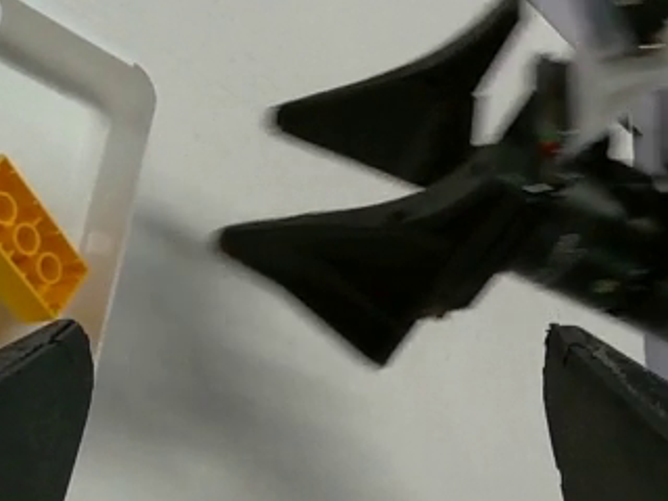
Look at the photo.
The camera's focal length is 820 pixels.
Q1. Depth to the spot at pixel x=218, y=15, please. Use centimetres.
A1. approximately 51 cm

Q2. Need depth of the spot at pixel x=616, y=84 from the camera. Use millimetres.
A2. approximately 270 mm

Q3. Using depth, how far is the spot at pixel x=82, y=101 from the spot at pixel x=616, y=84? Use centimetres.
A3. approximately 27 cm

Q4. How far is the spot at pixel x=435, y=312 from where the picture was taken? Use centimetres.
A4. approximately 30 cm

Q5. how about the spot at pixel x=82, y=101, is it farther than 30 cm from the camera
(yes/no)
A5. yes

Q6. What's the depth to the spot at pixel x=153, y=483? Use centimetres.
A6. approximately 41 cm

